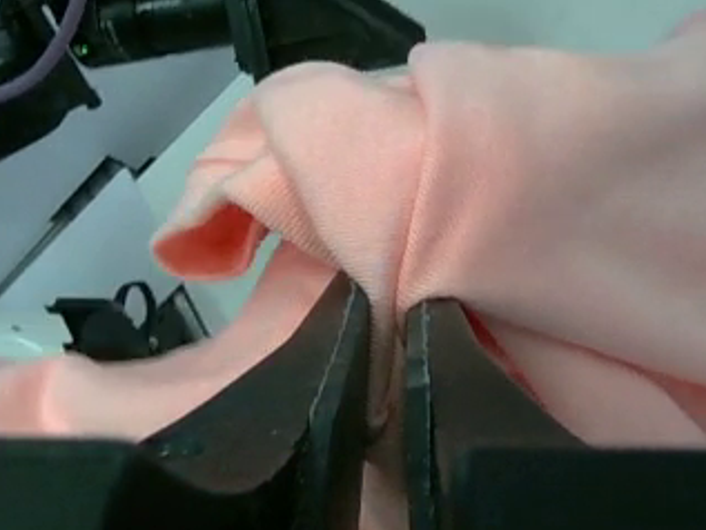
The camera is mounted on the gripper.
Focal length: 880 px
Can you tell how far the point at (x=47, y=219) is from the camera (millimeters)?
It's about 1005 mm away.
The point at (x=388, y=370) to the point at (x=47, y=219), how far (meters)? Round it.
The distance is about 0.94 m.
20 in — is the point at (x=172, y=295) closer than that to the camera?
Nope
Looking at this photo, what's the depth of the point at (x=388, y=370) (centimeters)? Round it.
It's roughly 13 cm from the lens.
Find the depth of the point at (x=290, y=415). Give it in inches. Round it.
Estimated at 3 in.
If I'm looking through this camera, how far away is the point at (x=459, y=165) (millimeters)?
135 mm from the camera.
